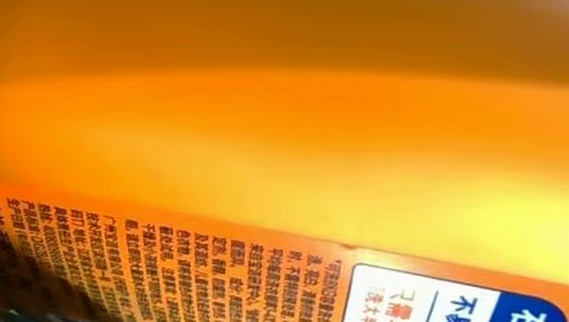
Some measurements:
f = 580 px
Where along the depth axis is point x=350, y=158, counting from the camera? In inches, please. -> Roughly 3.0 in
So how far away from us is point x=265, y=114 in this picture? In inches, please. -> Roughly 3.0 in
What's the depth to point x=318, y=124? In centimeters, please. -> Roughly 7.6 cm
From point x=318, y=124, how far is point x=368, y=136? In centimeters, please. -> Roughly 0.6 cm
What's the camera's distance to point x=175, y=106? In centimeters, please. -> Roughly 7.6 cm
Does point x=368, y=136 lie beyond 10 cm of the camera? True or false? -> False
